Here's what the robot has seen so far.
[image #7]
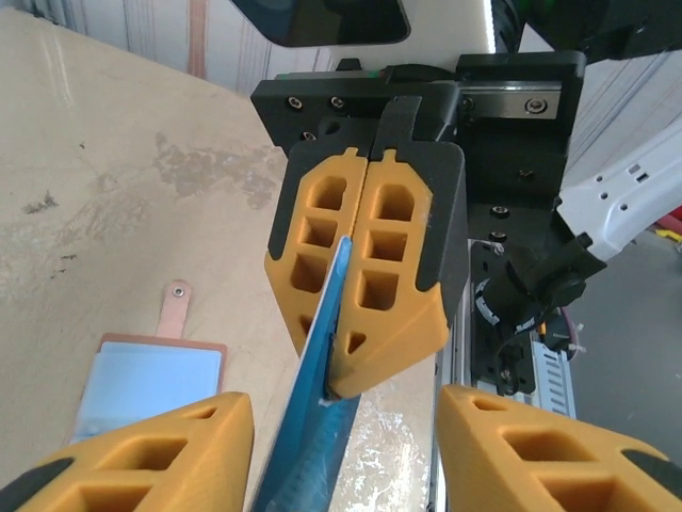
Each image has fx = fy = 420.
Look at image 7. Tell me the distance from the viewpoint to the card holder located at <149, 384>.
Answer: Estimated at 33.0 centimetres.
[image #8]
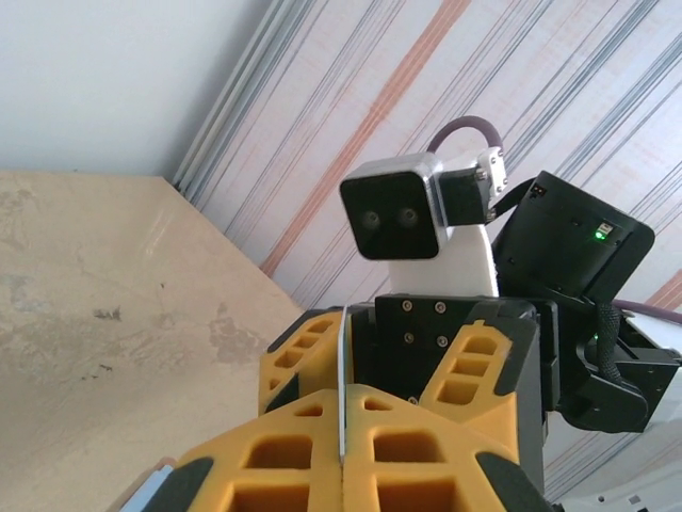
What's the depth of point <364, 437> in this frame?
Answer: Depth: 6.8 centimetres.
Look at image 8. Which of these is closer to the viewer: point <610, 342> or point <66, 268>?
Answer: That would be point <610, 342>.
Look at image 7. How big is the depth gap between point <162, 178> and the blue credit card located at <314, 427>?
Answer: Close to 37.8 centimetres.
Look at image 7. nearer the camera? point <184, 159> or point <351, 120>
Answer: Point <351, 120> is closer.
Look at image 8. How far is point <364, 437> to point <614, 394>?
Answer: The distance is about 22.7 centimetres.
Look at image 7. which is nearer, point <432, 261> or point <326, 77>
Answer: Closer: point <432, 261>
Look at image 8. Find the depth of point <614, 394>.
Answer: It's 23.1 centimetres away.
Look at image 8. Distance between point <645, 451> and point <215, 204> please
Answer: 85.9 centimetres or so.
